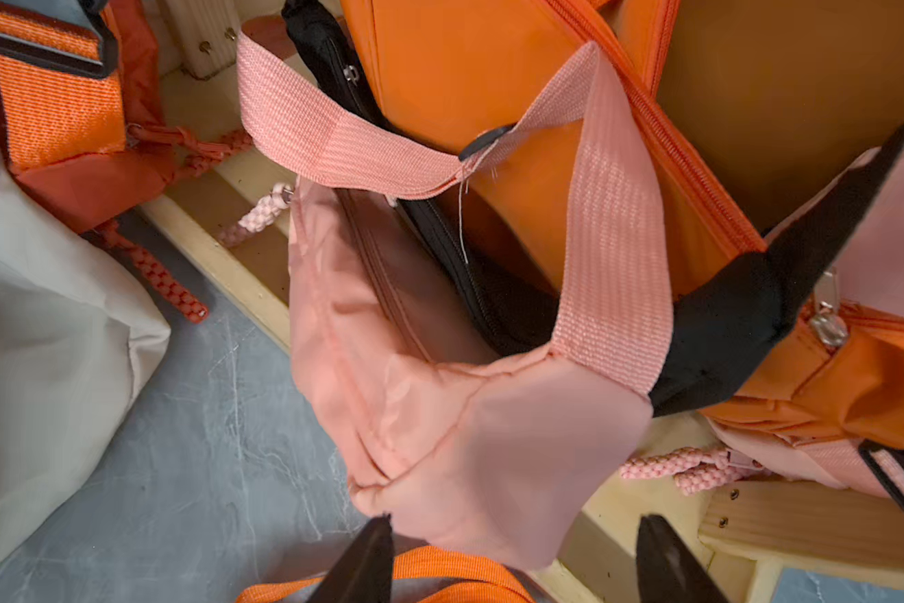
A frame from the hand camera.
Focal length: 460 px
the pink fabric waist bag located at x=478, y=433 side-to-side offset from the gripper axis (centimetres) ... left: 1.2
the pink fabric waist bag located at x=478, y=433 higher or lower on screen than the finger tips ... higher
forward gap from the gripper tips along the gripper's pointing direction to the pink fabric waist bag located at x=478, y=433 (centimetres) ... 3.4
